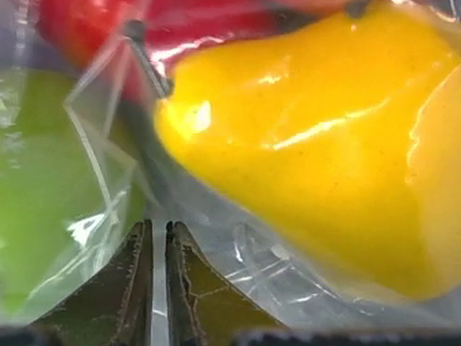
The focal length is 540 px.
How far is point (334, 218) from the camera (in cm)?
11.8
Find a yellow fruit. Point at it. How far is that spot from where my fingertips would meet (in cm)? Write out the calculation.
Where the fingertips would meet: at (158, 228), depth ≈ 14.9 cm
Yellow fruit: at (371, 135), depth ≈ 11.3 cm
Forward = object depth - fingertip depth = 11.3 - 14.9 = -3.6 cm
Right of the fingertips ≈ 4.6 cm
Down from the fingertips ≈ -2.4 cm
Straight-line distance = √(forward² + right² + down²) = √((-3.6)² + 4.6² + (-2.4)²) = 6.3 cm
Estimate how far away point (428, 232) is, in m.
0.12
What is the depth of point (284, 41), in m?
0.12
